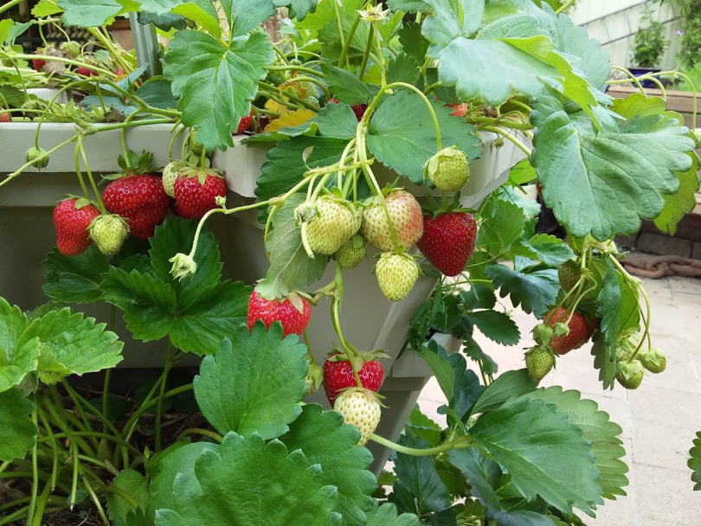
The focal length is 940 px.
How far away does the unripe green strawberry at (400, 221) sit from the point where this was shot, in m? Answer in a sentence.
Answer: In this image, the depth of the unripe green strawberry at (400, 221) is roughly 0.426 m.
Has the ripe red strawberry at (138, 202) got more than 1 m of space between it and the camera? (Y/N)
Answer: N
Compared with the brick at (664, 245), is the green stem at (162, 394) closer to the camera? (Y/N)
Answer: Y
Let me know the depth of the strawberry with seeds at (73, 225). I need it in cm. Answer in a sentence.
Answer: Relative to the camera, the strawberry with seeds at (73, 225) sits at a depth of 49.3 cm.
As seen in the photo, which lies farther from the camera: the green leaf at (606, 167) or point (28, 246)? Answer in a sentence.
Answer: Depth comparison of the green leaf at (606, 167) and point (28, 246): the farther is point (28, 246).
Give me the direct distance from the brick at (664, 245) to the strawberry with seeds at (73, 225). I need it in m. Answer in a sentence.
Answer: Going straight from the brick at (664, 245) to the strawberry with seeds at (73, 225) covers 1.901 m.
